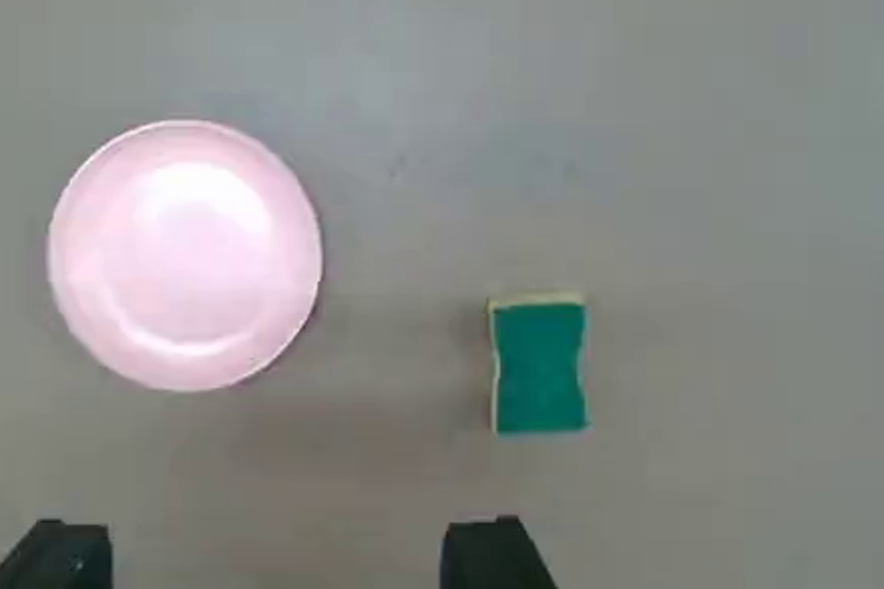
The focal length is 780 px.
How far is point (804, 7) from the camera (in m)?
0.563
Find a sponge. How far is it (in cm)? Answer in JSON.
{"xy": [537, 330], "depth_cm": 57.1}
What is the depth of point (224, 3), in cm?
56.6
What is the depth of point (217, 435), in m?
0.608
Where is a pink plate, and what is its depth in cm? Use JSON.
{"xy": [185, 232], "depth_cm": 58.6}
